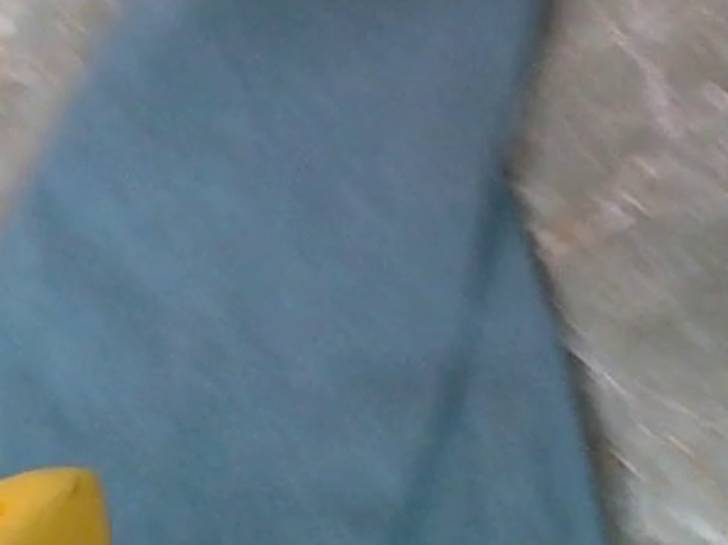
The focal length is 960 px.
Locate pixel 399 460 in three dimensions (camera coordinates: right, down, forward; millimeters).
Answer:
(6, 30, 161)

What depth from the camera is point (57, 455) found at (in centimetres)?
19.9

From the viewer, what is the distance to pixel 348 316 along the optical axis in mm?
160

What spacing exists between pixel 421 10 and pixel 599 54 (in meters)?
0.028

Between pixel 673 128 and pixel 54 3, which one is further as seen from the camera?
pixel 54 3

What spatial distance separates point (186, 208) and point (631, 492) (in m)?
0.087

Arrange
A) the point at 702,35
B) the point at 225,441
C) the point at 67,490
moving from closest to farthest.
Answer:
1. the point at 67,490
2. the point at 702,35
3. the point at 225,441

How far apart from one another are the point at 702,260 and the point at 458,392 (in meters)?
0.044

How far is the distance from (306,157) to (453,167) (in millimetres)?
26

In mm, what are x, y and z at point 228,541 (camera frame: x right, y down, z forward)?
(-24, 48, 180)

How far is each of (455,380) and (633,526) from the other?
0.034 meters

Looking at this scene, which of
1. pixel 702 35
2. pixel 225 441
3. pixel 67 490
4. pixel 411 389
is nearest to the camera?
pixel 67 490

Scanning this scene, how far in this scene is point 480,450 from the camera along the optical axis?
15.3 centimetres

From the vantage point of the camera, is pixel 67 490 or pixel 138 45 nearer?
pixel 67 490

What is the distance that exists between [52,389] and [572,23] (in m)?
0.127

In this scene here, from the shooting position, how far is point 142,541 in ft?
0.620

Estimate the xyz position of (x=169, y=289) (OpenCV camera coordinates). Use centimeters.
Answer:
(-3.5, 0.3, 17.7)

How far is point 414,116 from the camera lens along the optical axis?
0.145 meters

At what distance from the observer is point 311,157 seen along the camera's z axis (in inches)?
6.13

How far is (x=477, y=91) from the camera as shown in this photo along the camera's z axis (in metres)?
0.139

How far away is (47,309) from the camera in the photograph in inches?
7.61

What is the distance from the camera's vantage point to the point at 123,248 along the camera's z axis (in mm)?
180

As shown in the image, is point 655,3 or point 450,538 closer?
point 655,3
